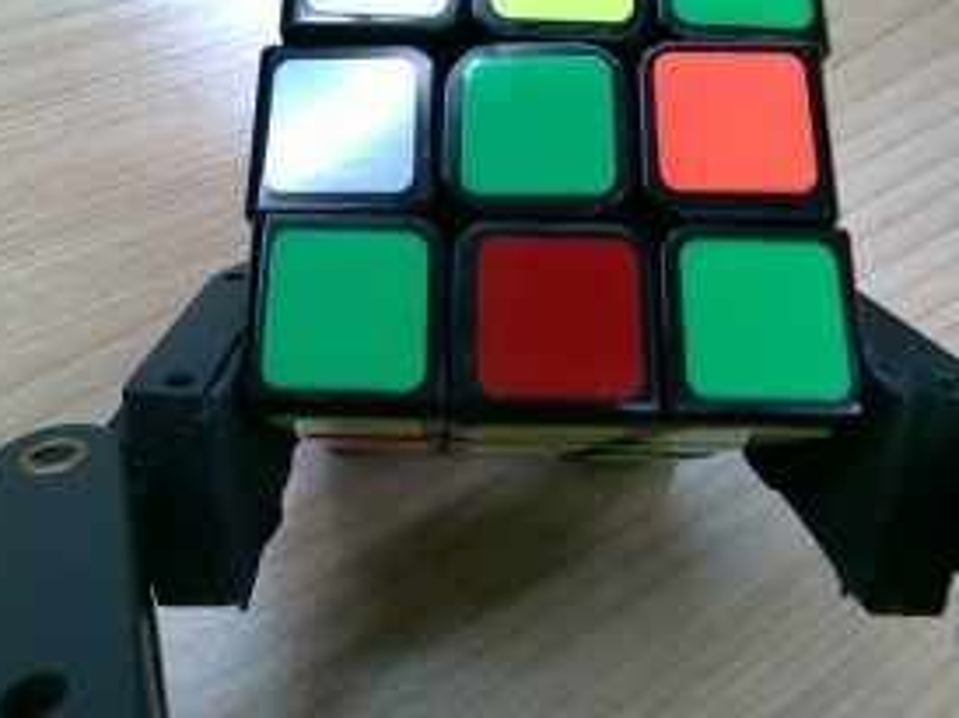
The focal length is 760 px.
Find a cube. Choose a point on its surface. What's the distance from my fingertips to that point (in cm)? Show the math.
Where the fingertips would meet: pixel (509, 341), depth ≈ 11.2 cm
Cube: pixel (537, 141), depth ≈ 6.4 cm
Ahead = object depth − fingertip depth = 6.4 − 11.2 = -4.8 cm
Right of the fingertips ≈ -0.2 cm
Down from the fingertips ≈ -2.0 cm
Straight-line distance = √(ahead² + right² + down²) = √((-4.8)² + (-0.2)² + (-2.0)²) = 5.2 cm
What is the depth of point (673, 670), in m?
0.102
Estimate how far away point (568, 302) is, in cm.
6.1
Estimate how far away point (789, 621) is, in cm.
10.6
